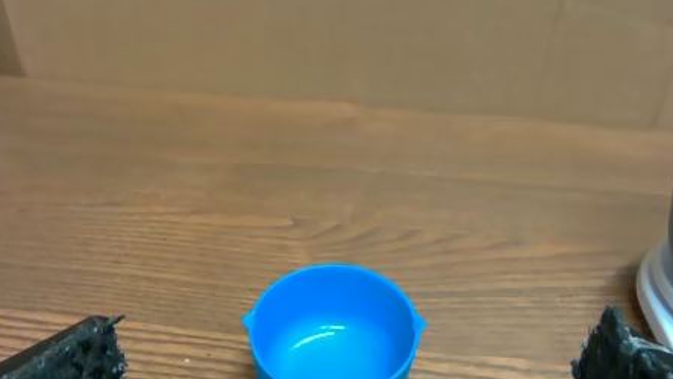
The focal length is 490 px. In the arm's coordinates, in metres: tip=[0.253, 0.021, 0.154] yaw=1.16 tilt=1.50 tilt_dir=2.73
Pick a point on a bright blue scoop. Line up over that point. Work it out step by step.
Bright blue scoop: pixel (335, 326)
Spot straight below the gripper: below the image
Offset right in the image ≈ -0.007 m
Offset up in the image ≈ 0.145 m
Image right, in the arm's axes = (cos(yaw), sin(yaw)) = (cos(1.16), sin(1.16)) = (0.399, 0.917)
Image up, in the arm's axes = (-sin(yaw), cos(yaw)) = (-0.917, 0.399)
Move = offset right × image right + offset up × image up = -0.007 × (0.399, 0.917) + 0.145 × (-0.917, 0.399) = (-0.136, 0.051) m
New position = tip + move = (0.253, 0.021) + (-0.136, 0.051) = (0.117, 0.072) m
Distance to move = √((-0.136)² + 0.051²) = 0.145 m
Lined up before the move (within 0.02 m)? 0.145 ≥ 0.02, so no
